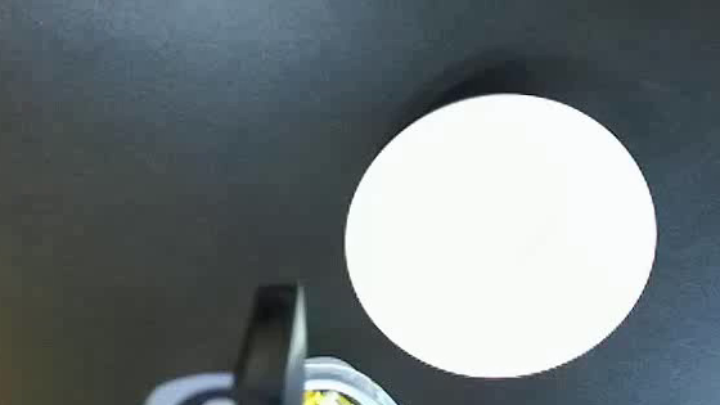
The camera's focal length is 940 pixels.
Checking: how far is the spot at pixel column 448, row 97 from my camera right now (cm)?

roughly 54.2 centimetres

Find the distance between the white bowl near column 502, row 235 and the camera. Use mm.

roughly 557 millimetres

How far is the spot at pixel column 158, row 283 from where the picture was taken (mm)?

roughly 587 millimetres

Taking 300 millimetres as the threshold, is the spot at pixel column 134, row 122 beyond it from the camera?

yes

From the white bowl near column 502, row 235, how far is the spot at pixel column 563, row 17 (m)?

roughly 0.130 metres

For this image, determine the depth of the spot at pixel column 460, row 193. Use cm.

roughly 54.5 centimetres

